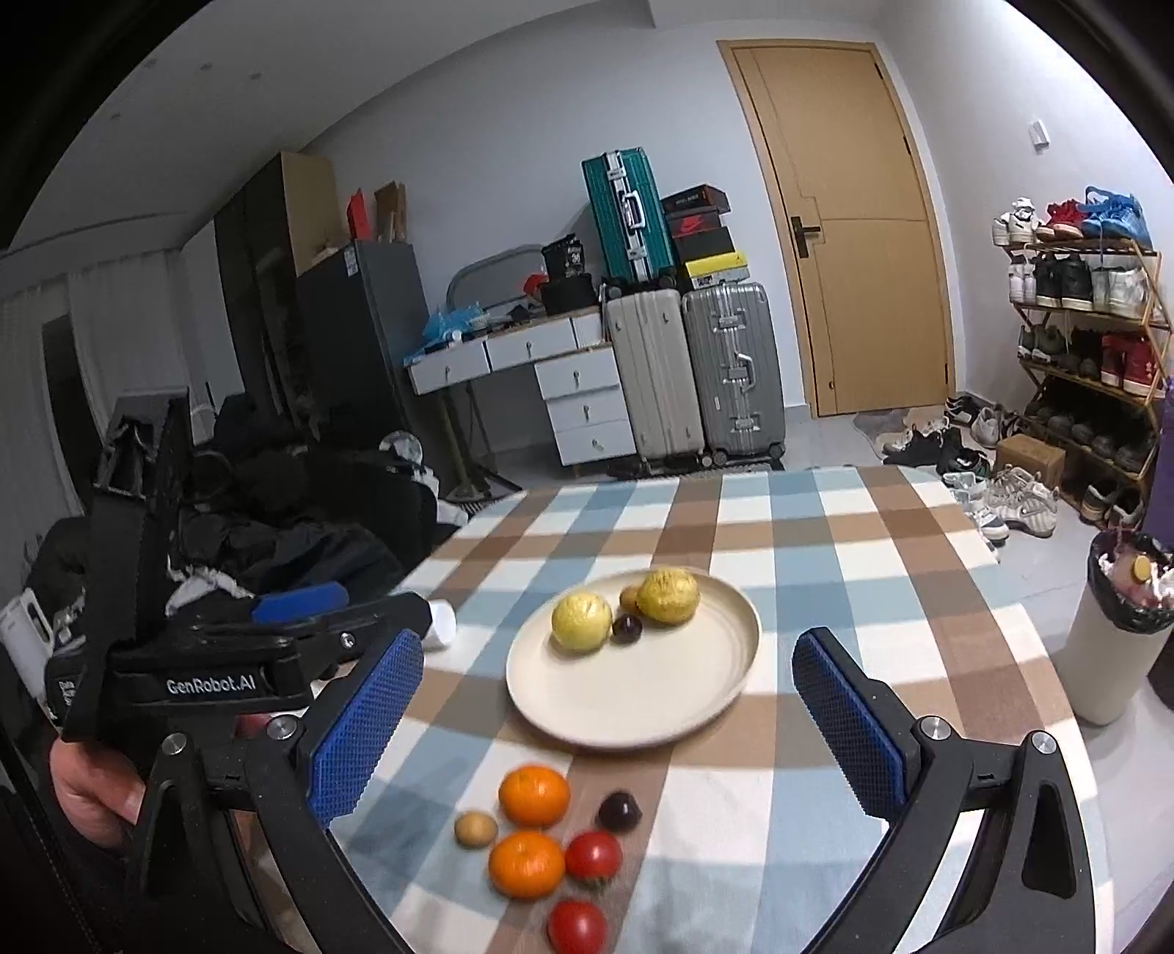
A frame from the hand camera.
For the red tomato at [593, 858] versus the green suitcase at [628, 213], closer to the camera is the red tomato.
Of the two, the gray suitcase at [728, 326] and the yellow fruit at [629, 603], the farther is the gray suitcase.
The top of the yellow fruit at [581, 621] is 0.052 metres above the table.
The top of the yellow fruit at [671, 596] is 0.048 metres above the table.
